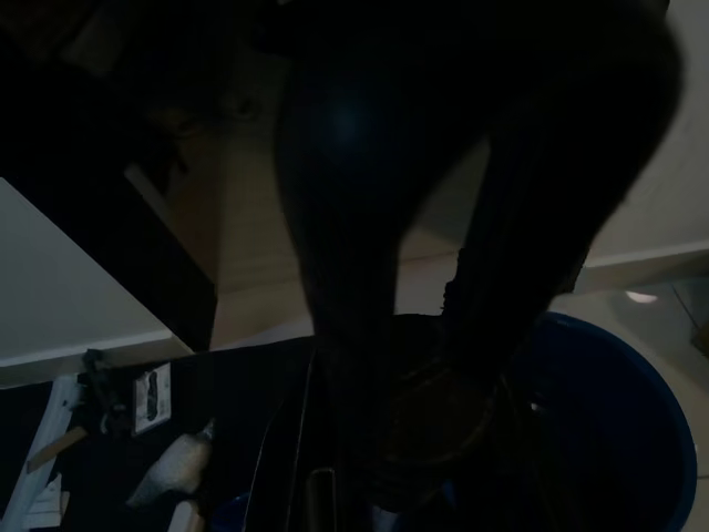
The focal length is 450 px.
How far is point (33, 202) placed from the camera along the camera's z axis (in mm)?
634

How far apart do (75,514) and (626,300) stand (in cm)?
108.0

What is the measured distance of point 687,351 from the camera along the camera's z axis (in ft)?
2.538

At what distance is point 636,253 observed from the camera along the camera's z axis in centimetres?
82.0

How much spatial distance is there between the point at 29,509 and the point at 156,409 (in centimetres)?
26.9

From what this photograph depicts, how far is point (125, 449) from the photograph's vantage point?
32.90 inches

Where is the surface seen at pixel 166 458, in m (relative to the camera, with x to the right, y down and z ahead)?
(-0.318, 0.328, 0.752)

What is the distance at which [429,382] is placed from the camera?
65 millimetres

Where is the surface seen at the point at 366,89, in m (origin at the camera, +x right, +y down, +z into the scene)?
(0.001, -0.016, 0.041)

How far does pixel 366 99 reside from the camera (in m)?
0.041

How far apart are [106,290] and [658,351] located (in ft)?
3.244

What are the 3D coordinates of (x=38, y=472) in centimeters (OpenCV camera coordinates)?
(-60.6, 39.8, 85.1)

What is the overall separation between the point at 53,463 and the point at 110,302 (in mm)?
340

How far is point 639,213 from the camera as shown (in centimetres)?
75.1

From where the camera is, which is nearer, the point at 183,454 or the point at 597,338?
the point at 597,338

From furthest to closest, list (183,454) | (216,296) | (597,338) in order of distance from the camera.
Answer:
(216,296), (183,454), (597,338)

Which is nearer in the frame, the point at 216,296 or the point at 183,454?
the point at 183,454

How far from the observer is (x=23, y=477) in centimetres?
85.4

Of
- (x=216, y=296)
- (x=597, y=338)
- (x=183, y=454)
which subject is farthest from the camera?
(x=216, y=296)

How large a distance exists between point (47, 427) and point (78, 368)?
4.84 inches

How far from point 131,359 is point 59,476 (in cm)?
23.5

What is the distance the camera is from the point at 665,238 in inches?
31.45
